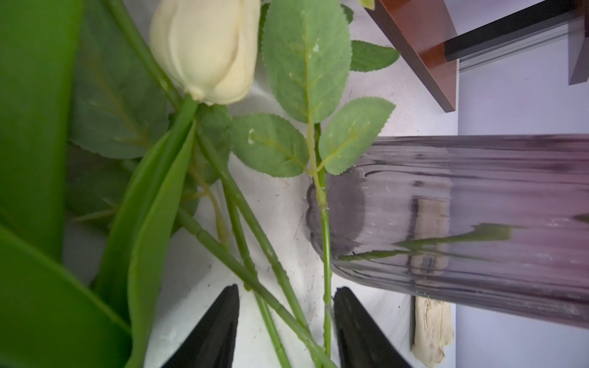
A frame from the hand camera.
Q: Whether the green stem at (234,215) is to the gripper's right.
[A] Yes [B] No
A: B
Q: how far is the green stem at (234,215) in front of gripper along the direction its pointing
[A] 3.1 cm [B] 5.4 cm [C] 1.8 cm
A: A
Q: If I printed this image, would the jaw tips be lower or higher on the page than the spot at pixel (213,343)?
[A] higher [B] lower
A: A
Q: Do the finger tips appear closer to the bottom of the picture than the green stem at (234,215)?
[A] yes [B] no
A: A
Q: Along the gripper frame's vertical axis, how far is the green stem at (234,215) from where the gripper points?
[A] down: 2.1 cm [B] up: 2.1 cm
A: B
